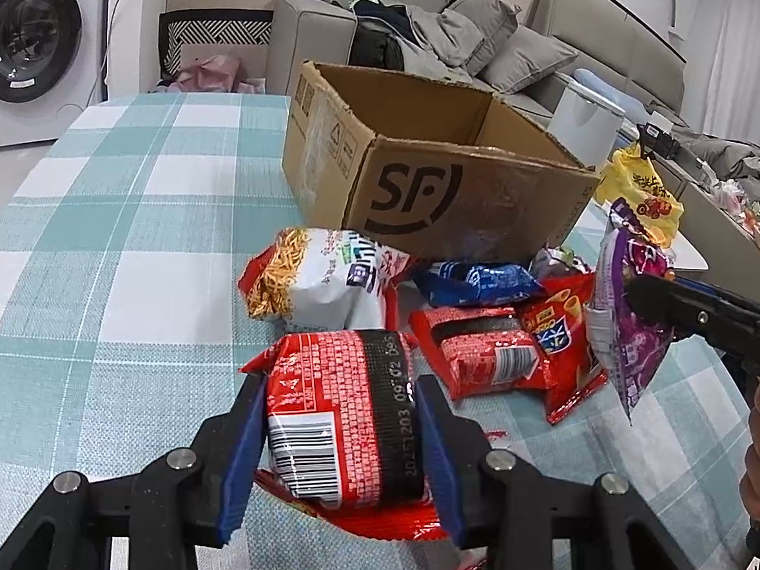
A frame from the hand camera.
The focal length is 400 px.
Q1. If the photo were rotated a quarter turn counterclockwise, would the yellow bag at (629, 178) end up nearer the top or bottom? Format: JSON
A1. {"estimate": "top"}

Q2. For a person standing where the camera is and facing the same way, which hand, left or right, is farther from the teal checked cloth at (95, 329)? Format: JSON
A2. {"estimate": "right"}

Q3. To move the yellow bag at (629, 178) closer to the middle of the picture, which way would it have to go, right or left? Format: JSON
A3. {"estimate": "left"}

